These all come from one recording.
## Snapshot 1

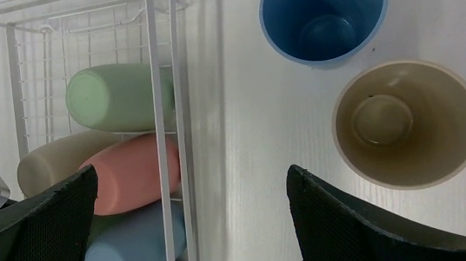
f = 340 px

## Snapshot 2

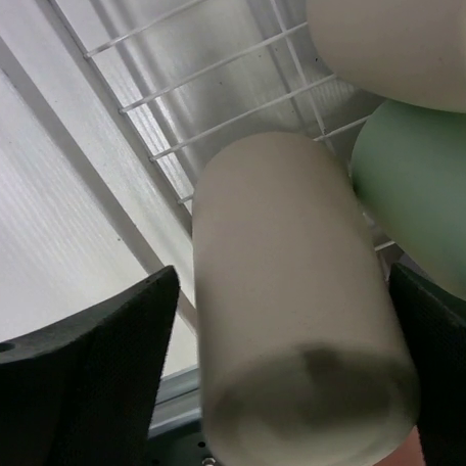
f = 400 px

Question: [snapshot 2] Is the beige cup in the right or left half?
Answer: right

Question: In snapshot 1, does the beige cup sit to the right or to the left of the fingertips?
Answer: right

